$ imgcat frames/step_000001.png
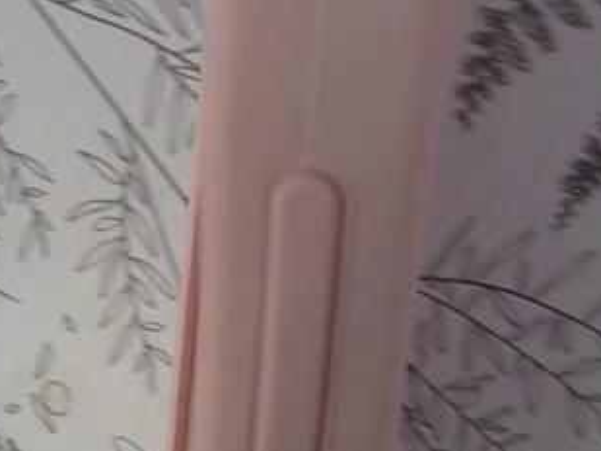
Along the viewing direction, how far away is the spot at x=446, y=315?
4.6 inches.
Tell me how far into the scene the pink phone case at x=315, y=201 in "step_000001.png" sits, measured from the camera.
Approximately 1.9 inches.
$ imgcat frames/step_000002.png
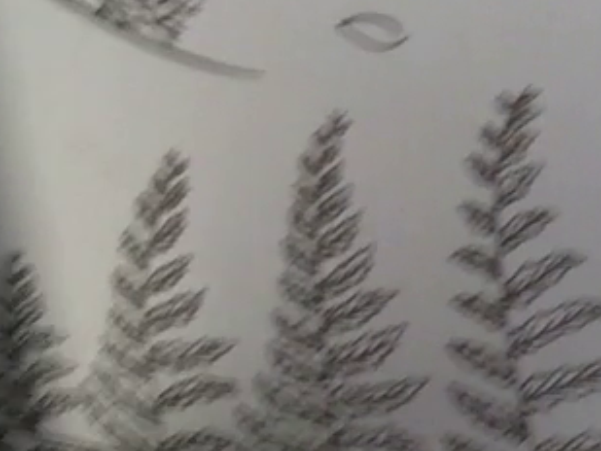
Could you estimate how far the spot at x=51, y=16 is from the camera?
That's 3.6 inches.
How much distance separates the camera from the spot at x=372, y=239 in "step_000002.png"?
Estimated at 3.6 inches.
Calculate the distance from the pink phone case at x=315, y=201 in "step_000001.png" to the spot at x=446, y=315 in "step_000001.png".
Roughly 2.8 inches.
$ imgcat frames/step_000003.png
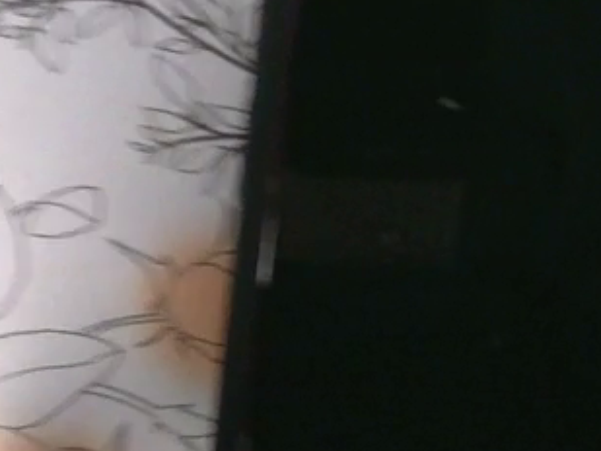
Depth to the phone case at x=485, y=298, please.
About 4.0 inches.
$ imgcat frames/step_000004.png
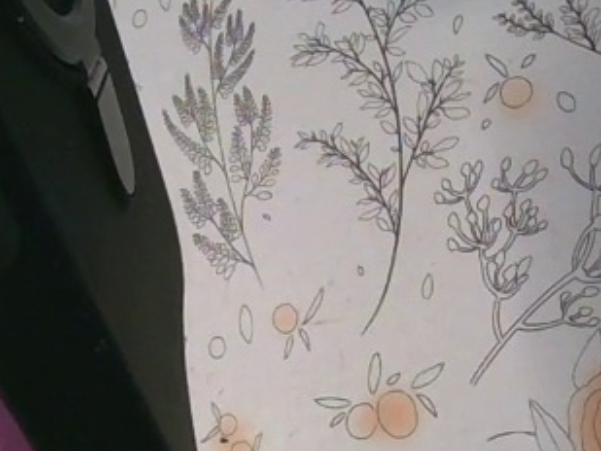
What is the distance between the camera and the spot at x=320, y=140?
That's 9.8 inches.
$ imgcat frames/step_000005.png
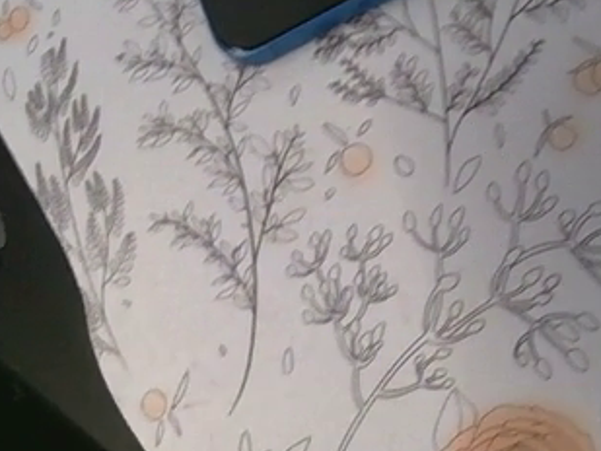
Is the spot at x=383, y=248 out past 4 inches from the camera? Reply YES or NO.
YES
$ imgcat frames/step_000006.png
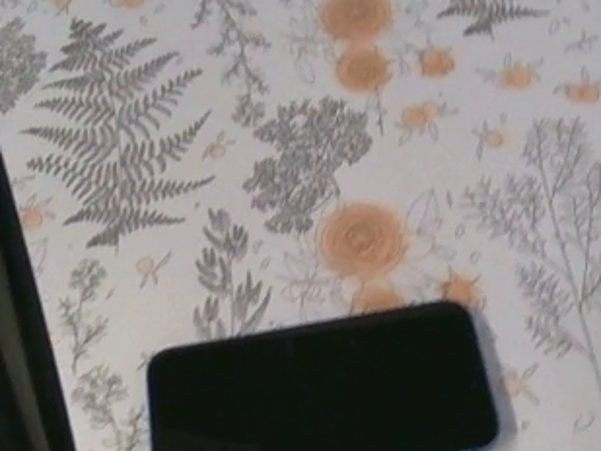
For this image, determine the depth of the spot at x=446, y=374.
13.9 inches from the camera.
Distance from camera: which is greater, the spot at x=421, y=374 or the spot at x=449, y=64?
That's the spot at x=449, y=64.
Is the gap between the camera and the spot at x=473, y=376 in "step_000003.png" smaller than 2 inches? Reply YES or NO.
NO
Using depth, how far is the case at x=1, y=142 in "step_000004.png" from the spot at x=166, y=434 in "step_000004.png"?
1.3 inches
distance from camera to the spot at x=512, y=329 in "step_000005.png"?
Roughly 8.2 inches from the viewpoint.
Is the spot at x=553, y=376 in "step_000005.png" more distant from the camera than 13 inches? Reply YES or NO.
NO
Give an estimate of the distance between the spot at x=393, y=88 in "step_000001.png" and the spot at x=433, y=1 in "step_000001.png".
They're about 0.2 inches apart.
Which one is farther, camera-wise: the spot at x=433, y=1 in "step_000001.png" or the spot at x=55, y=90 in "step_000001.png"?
The spot at x=55, y=90 in "step_000001.png" is further away.
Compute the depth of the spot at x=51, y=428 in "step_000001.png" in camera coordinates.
5.6 inches.
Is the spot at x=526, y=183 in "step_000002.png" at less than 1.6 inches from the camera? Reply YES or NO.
NO
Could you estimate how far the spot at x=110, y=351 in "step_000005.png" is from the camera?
About 9.6 inches.
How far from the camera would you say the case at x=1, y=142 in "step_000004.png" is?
That's 2.7 inches.
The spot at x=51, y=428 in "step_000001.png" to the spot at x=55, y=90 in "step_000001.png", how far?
About 2.2 inches.
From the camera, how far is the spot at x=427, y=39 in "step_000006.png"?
That's 18.2 inches.
